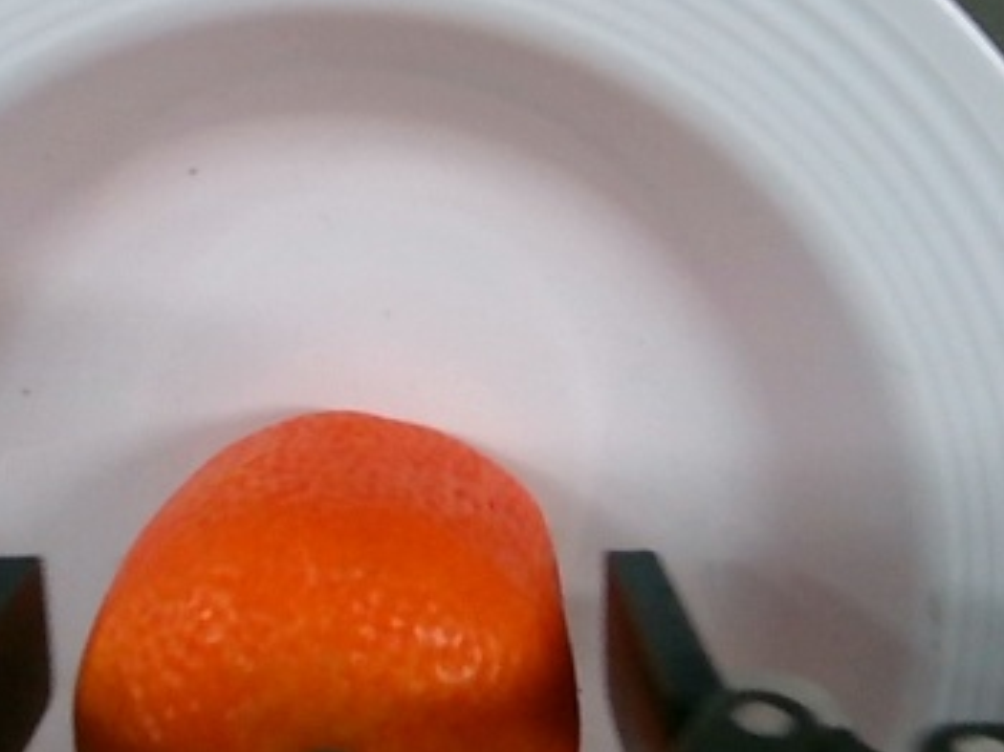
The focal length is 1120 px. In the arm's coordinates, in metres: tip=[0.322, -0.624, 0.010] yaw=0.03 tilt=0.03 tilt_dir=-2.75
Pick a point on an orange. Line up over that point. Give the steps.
Orange: at (322, 707)
Spot straight below the gripper: (328, 639)
Gap right in the picture ≈ 0.003 m
Gap up in the picture ≈ 0.013 m (measured in the arm's xy plane; from this camera angle, the point appears below the landing spot)
Picture right, in the arm's axes = (cos(yaw), sin(yaw)) = (cos(0.03), sin(0.03)) = (1.000, 0.030)
Picture up, in the arm's axes = (-sin(yaw), cos(yaw)) = (-0.030, 1.000)
Move = gap right · picture right + gap up · picture up = 0.003 · (1.000, 0.030) + 0.013 · (-0.030, 1.000) = (0.003, 0.013) m
Target = tip + move = (0.322, -0.624) + (0.003, 0.013) = (0.325, -0.611) m
Length of the move = √(0.003² + 0.013²) = 0.013 m
Lined up to begin with (within 0.02 m)? 0.013 < 0.02, so yes
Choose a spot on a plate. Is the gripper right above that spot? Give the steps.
Plate: at (228, 90)
Spot straight below the gripper: (328, 639)
Gap right in the picture ≈ -0.012 m
Gap up in the picture ≈ 0.080 m
Picture right, in the arm's axes = (cos(yaw), sin(yaw)) = (cos(0.03), sin(0.03)) = (1.000, 0.030)
Picture up, in the arm's axes = (-sin(yaw), cos(yaw)) = (-0.030, 1.000)
Move = gap right · picture right + gap up · picture up = -0.012 · (1.000, 0.030) + 0.080 · (-0.030, 1.000) = (-0.014, 0.080) m
Target = tip + move = (0.322, -0.624) + (-0.014, 0.080) = (0.308, -0.544) m
Length of the move = √((-0.014)² + 0.080²) = 0.081 m
Lined up (within 0.02 m)? 0.081 ≥ 0.02, so no
